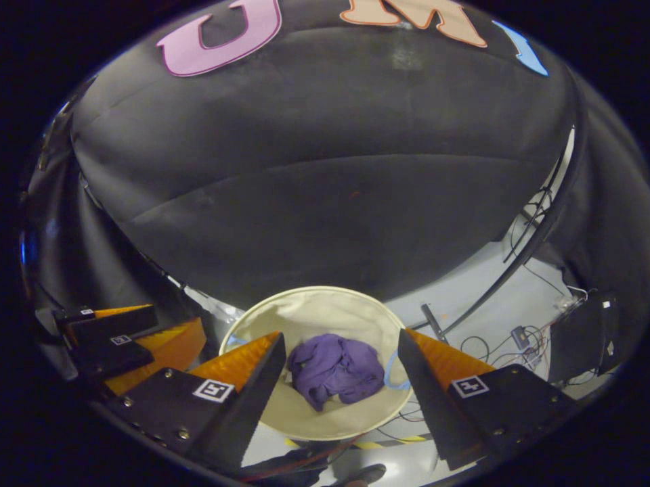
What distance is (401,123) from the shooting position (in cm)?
34.1

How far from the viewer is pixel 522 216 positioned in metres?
0.989

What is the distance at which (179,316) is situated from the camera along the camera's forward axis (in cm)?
62.0

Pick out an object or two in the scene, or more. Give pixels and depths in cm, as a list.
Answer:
- pale grey floor [513,308]: 74.5 cm

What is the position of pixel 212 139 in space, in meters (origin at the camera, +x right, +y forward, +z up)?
(-0.225, 0.339, 0.233)

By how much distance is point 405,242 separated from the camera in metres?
0.587

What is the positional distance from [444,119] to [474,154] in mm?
130

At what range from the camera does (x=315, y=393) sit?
0.490m

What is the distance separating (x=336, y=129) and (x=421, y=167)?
0.206 m

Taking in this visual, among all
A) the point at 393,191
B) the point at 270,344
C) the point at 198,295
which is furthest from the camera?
the point at 198,295

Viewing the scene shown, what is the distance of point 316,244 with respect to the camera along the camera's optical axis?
1.841ft

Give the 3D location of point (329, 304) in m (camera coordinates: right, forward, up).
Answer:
(0.009, 0.492, -0.164)

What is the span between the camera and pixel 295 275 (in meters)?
0.648

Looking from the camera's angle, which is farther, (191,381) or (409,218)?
(409,218)

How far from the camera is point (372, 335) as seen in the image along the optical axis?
1.721 feet

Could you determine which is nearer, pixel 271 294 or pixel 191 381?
pixel 191 381

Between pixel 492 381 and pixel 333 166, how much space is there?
1.434 ft

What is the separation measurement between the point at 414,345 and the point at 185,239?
57.9 cm
